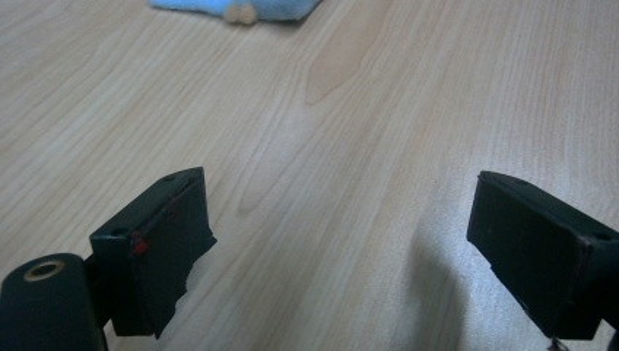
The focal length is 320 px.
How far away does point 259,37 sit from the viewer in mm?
175

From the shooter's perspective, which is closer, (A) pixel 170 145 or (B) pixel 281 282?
(B) pixel 281 282

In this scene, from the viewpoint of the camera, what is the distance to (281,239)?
0.386 ft

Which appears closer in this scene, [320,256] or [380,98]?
[320,256]

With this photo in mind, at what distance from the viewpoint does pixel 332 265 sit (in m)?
0.11

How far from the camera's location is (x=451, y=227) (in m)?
0.12

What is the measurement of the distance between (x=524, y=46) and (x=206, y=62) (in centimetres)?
16.4

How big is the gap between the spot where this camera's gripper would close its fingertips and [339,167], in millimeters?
21

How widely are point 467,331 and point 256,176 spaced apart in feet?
0.30

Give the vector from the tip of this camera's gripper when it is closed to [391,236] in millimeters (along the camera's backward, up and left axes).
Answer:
(-2, -15, -21)

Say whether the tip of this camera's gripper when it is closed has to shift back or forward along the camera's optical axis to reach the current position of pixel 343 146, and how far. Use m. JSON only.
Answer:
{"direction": "forward", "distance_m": 0.022}

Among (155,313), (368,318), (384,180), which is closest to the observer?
(155,313)

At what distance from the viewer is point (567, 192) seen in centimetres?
12.1

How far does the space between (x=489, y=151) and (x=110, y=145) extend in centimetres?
16.7

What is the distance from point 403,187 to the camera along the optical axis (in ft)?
0.41

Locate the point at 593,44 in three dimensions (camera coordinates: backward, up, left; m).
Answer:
(-0.157, 0.066, -0.142)

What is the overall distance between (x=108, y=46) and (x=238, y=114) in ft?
0.32

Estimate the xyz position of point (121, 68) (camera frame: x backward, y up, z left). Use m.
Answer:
(-0.170, 0.058, 0.101)

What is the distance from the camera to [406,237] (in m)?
0.12

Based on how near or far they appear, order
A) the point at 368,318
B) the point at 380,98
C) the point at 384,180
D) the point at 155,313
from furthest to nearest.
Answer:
the point at 380,98 → the point at 384,180 → the point at 368,318 → the point at 155,313

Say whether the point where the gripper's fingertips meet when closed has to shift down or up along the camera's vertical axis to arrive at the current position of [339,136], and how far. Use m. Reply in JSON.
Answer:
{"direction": "up", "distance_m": 0.024}

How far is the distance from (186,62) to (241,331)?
0.447 feet

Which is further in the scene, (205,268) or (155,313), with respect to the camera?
(205,268)

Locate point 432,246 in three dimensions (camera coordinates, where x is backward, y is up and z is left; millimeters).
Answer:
(-113, -25, -44)

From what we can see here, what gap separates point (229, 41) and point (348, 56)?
0.07m

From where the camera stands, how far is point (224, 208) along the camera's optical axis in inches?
4.92

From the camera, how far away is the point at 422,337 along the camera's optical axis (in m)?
0.10
